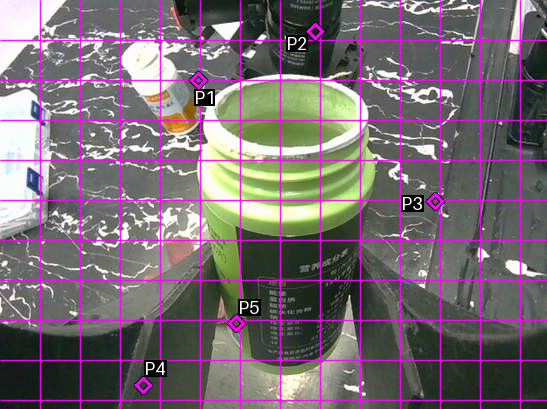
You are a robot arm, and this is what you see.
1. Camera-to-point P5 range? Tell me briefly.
Somewhere near 5.0 inches.
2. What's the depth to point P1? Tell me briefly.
Roughly 20.1 inches.
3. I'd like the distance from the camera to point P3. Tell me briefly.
I'd estimate 13.8 inches.
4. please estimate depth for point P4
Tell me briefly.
Roughly 2.7 inches.
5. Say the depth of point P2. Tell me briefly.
Looks like 10.7 inches.
